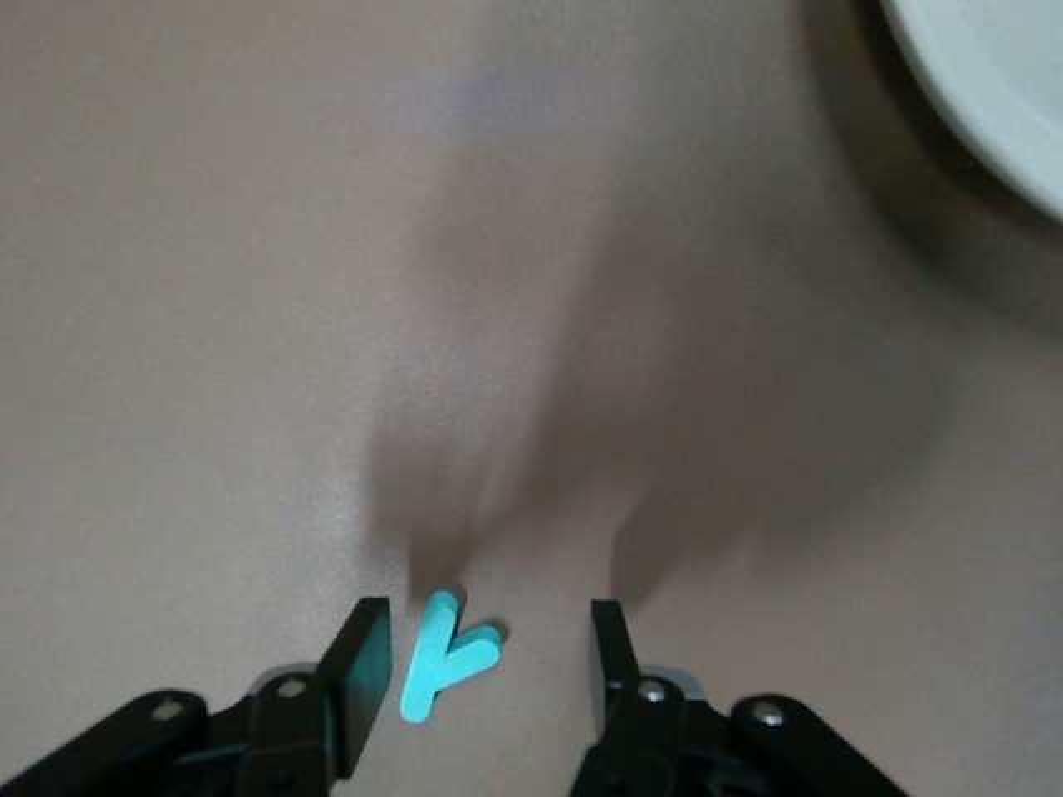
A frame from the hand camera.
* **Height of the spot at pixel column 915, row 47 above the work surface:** 0.03 meters
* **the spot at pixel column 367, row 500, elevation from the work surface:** 0.00 meters
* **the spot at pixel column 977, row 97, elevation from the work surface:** 0.02 meters
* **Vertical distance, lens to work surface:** 0.17 meters
